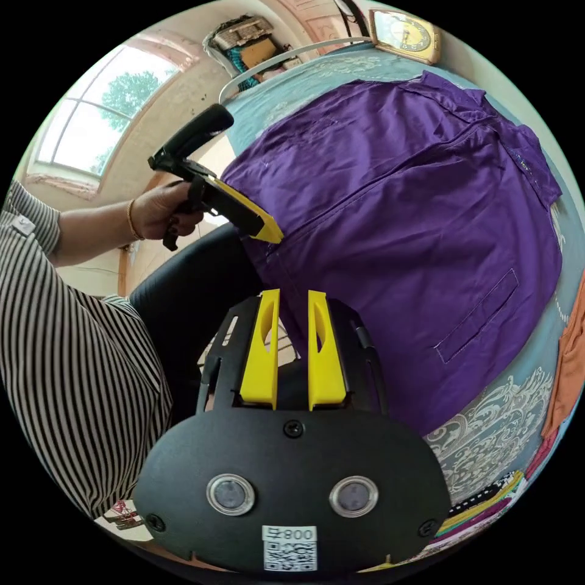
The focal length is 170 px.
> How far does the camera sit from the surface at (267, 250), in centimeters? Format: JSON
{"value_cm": 24.5}
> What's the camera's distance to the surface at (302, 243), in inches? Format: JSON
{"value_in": 8.9}
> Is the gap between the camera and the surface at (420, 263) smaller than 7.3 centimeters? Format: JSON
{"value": false}
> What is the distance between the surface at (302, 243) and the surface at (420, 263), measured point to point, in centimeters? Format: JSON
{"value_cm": 15.9}
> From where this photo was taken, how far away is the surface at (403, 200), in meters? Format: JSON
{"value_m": 0.184}
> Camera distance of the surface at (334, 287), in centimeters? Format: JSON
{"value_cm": 21.4}
